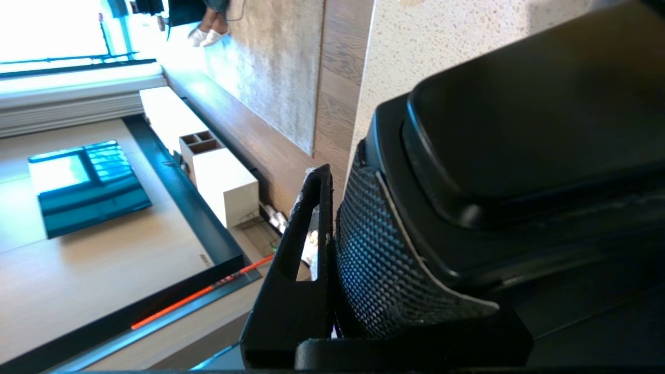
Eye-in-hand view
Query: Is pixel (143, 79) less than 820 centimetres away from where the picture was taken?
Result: yes
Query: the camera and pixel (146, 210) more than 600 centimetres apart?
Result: no
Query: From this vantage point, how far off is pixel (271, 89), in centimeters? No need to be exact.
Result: 228 centimetres
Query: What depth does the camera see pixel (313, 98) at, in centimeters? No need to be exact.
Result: 194 centimetres
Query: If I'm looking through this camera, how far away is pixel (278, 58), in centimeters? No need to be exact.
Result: 210 centimetres
